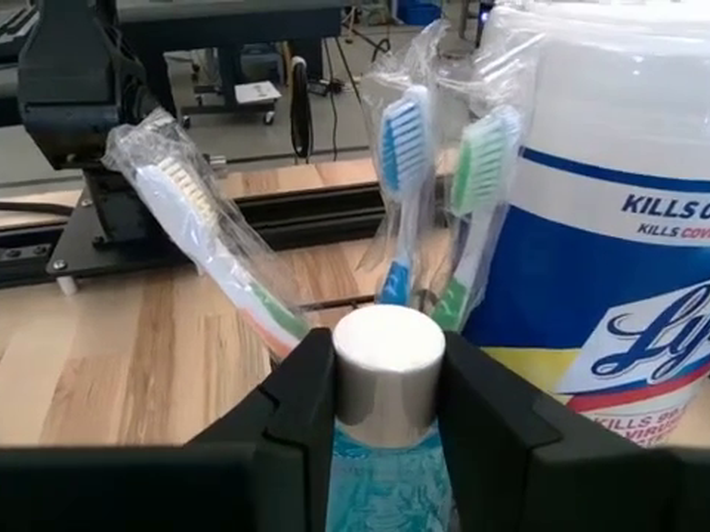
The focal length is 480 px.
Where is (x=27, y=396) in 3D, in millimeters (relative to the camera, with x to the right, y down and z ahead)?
(-206, 82, 291)

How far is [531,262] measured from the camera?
0.525ft

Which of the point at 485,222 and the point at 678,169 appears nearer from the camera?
the point at 678,169

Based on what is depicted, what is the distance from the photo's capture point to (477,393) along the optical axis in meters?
0.076

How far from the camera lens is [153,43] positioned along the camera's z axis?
709mm

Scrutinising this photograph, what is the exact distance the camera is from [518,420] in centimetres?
6.6

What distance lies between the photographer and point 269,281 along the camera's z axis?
0.570 ft

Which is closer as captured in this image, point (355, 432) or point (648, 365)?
point (355, 432)

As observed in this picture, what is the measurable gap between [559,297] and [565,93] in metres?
0.064

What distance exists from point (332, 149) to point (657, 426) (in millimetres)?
2627

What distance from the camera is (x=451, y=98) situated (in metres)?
0.140

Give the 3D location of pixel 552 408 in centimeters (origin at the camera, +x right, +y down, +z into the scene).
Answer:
(2.8, 2.0, 6.9)

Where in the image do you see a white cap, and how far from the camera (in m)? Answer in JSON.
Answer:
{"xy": [386, 355], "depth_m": 0.090}

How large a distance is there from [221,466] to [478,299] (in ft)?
0.512

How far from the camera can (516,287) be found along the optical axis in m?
0.168

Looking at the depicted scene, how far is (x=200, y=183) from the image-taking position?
16.1cm

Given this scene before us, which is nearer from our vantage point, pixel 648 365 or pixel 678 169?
pixel 678 169

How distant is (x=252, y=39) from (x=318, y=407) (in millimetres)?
829
